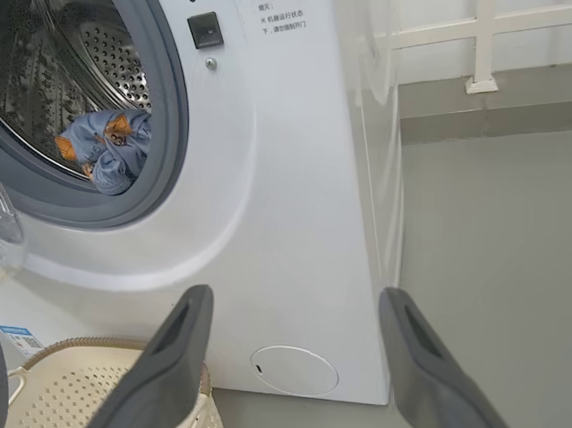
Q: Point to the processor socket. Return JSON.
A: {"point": null}
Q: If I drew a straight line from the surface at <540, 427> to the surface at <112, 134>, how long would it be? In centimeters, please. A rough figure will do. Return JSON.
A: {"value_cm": 53}
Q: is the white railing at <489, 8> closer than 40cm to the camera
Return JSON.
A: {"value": false}
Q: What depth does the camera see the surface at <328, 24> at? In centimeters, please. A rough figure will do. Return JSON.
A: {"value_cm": 26}
